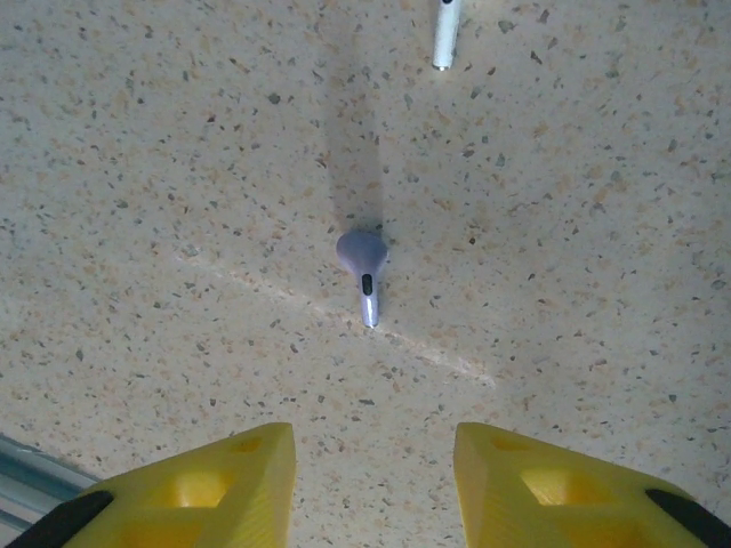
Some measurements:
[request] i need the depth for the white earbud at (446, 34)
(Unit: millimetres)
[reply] 118
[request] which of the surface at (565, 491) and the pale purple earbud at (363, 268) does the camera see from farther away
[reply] pale purple earbud at (363, 268)
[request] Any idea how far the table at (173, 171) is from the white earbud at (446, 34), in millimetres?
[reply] 100
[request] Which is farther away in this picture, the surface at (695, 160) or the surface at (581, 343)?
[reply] surface at (581, 343)
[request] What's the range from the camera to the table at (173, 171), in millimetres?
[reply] 155
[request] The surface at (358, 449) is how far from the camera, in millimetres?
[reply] 176
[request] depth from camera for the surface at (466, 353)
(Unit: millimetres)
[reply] 155
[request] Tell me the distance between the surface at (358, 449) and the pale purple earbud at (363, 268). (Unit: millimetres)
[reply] 79
